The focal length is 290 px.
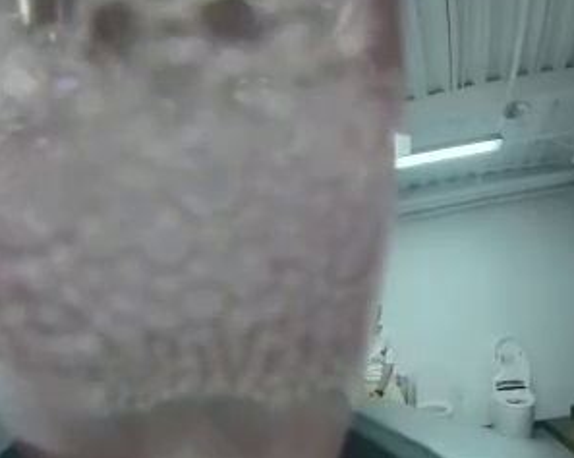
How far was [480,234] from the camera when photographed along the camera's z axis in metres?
3.15

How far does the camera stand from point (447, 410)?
2.37 metres

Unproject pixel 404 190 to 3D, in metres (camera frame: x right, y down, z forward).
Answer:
(1.486, -0.487, 3.679)

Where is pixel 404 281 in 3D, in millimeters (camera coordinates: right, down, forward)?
(1372, 583, 3343)

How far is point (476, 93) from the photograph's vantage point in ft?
6.65

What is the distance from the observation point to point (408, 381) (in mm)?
2911

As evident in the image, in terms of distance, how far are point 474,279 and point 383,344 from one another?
137.7cm

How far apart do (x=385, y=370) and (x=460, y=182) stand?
2240 mm

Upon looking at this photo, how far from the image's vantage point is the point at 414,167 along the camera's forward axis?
10.526 feet

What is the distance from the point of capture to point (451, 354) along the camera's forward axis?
290.8cm

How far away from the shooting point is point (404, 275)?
336.7 cm

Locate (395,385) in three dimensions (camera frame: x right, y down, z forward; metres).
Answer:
(0.963, 1.296, 2.292)

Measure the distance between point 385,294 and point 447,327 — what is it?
30.50 inches

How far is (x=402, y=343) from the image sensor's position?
10.312ft

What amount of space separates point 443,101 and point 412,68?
38.0 centimetres

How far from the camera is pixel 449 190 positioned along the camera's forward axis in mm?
3102
